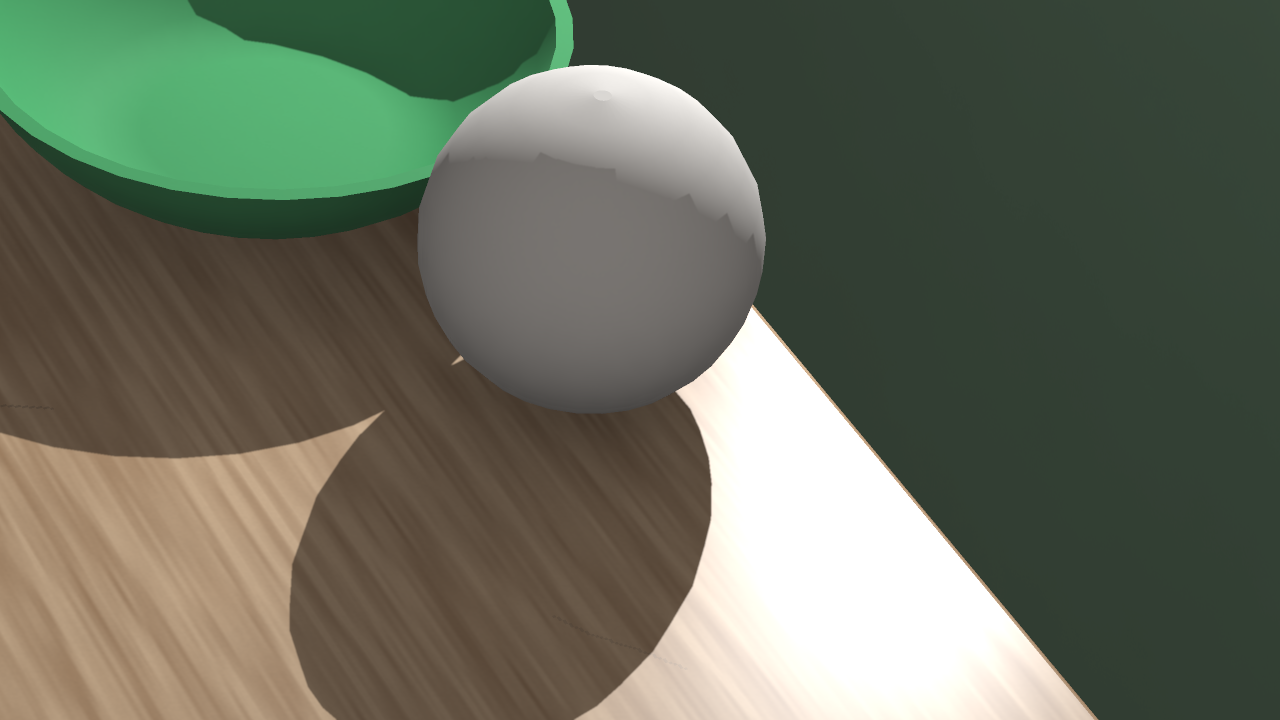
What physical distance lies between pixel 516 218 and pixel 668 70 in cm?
76.1

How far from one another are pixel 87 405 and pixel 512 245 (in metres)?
0.08

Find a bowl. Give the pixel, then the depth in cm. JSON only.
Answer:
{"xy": [263, 100], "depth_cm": 79.4}

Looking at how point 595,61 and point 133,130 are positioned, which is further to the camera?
point 595,61

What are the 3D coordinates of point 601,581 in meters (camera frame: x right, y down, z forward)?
(-0.006, 0.035, 0.703)

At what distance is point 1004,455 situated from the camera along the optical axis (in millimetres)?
1309

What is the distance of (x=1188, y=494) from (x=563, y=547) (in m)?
0.53

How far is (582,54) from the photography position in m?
1.52

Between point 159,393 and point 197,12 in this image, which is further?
point 197,12

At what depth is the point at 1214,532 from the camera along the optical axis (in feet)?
3.97

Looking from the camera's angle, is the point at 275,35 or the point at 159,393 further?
the point at 275,35

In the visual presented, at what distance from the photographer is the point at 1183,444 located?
1214 mm

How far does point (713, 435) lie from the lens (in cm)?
73.4

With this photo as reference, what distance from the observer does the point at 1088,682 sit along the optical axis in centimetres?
129.4

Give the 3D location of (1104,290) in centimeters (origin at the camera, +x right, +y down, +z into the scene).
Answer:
(12.8, -1.9, 123.4)

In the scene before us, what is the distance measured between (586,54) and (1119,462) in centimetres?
33.4

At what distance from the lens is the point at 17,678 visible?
2.217ft

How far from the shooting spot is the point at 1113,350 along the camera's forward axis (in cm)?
123.7
